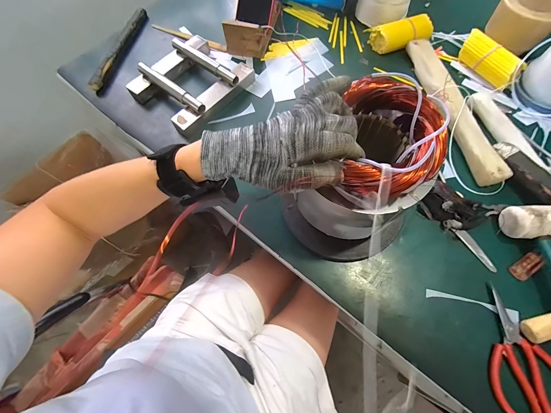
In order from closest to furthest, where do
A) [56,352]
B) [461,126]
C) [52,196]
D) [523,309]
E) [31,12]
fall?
1. [52,196]
2. [523,309]
3. [461,126]
4. [56,352]
5. [31,12]

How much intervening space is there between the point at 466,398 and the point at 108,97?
778mm

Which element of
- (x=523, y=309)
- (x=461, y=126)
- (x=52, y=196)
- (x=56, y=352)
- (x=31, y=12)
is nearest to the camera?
(x=52, y=196)

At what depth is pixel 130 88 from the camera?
1.591 ft

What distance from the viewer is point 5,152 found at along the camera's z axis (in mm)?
875

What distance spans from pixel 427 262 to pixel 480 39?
1.521 feet

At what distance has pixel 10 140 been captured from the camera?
0.871 metres

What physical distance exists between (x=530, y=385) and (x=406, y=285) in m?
0.168

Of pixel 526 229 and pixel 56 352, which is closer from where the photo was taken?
pixel 526 229

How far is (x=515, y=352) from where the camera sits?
0.321m

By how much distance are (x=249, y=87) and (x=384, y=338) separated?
508 mm

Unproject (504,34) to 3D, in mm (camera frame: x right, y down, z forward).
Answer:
(444, -334, 483)

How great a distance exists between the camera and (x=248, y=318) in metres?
0.514

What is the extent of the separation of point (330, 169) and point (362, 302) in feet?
0.770

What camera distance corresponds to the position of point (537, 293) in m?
0.348

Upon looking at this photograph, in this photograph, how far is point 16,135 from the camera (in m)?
0.881

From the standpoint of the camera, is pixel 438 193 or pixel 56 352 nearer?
pixel 438 193

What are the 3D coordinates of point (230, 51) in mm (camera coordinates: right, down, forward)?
(-99, -341, 547)

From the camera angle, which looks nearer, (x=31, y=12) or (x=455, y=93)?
(x=455, y=93)

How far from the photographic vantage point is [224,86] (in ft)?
1.617

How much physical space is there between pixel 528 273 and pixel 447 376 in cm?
18.8

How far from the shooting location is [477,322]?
0.338 metres

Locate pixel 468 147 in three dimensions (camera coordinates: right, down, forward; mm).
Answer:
(329, -101, 425)
